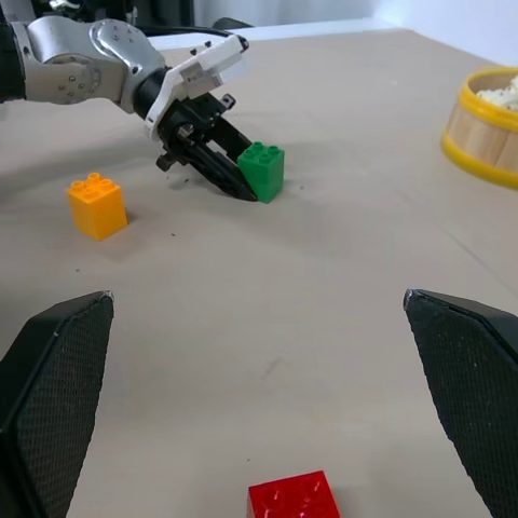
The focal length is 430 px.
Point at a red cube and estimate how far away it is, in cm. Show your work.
Pixel: (304, 495)
Edge pixels: (248, 494), (331, 494)
Apparent span = 331 - 248 = 83 px
Physical span ~ 3.1 cm
Depth = focal length * physical span / apparent span = 430 * 3.1 / 83 = 16.1 cm
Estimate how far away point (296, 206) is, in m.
0.355
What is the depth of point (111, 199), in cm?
31.4
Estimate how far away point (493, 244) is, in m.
0.320
